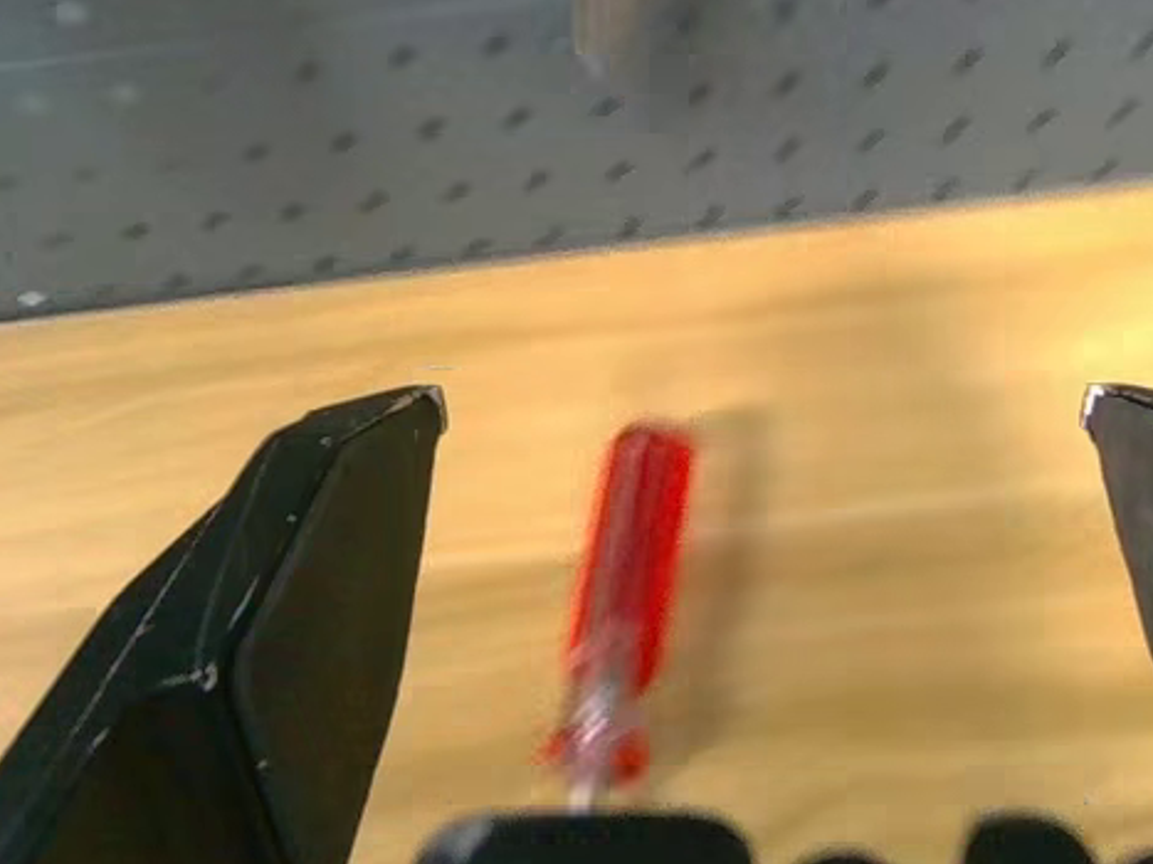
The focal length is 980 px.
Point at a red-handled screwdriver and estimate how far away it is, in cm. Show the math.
Location: (618, 603)
Edges: (574, 605), (669, 620)
Size in the image = √((669 − 574)² + (620 − 605)²) = 96 px
True size ≈ 2.1 cm
Depth = focal length × true size / size in the image = 980 × 2.1 / 96 = 21.4 cm
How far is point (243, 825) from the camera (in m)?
0.06
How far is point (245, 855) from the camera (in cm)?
6.5
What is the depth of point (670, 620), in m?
0.22
